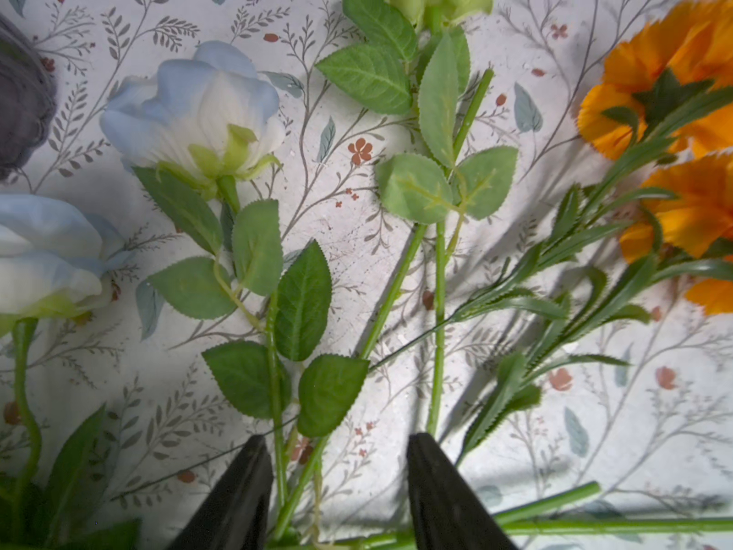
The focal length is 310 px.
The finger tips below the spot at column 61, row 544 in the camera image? No.
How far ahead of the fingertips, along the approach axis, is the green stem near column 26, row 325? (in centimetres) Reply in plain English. About 6.0 cm.
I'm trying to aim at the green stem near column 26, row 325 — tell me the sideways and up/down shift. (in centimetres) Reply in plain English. 15.0 cm left and 0.0 cm up should do it.
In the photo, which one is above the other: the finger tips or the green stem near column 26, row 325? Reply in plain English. The green stem near column 26, row 325 appears above the finger tips in the photo.
